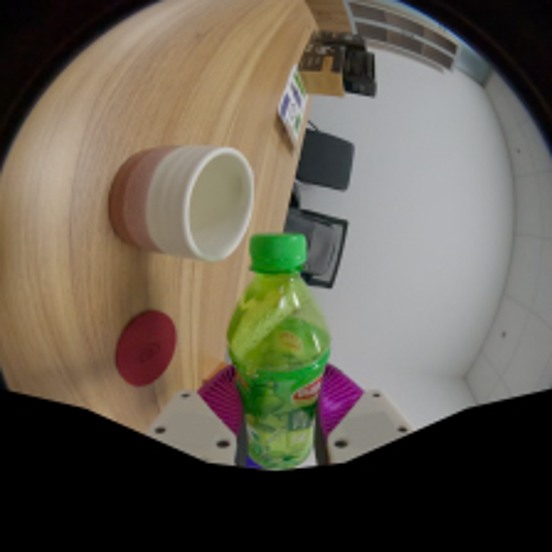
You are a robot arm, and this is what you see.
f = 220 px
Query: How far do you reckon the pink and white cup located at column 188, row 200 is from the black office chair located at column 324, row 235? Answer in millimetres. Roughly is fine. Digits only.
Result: 1021
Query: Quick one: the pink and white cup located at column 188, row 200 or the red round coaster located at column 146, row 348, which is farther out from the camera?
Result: red round coaster
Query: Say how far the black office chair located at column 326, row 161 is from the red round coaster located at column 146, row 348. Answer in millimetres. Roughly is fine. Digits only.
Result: 1331
